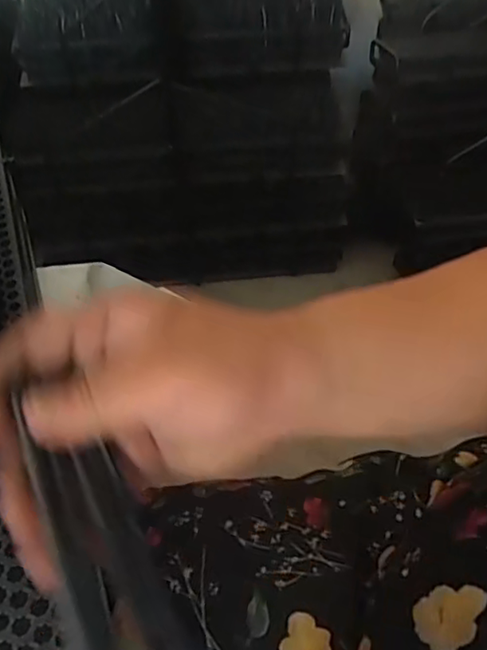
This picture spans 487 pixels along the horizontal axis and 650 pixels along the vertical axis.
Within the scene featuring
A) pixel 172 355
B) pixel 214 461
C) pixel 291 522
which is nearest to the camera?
pixel 172 355

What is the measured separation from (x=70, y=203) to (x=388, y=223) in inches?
23.76

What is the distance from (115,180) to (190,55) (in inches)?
10.11

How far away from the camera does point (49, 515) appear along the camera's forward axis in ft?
0.721

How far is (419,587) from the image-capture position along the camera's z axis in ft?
1.029

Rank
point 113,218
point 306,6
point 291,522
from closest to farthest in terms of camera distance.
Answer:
1. point 291,522
2. point 306,6
3. point 113,218

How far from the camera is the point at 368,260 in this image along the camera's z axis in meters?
1.198

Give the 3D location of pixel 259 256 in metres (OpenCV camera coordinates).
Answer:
(0.031, -0.137, 1.179)

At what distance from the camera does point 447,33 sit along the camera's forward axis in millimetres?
1108

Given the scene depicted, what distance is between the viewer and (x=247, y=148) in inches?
38.43

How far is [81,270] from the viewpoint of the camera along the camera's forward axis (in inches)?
20.60

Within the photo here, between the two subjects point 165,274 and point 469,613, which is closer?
point 469,613

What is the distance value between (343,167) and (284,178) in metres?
0.111

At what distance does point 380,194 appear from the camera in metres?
1.111

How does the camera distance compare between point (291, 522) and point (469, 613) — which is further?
point (291, 522)

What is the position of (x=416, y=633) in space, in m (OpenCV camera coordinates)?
(0.083, 0.148, 0.296)

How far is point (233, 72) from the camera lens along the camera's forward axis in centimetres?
104.0

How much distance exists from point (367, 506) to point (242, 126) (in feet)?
2.268

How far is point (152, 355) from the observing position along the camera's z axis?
0.727 feet

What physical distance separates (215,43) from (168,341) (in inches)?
37.26

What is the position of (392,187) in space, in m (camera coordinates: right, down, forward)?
(0.277, -0.257, 1.101)

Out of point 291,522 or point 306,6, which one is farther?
point 306,6
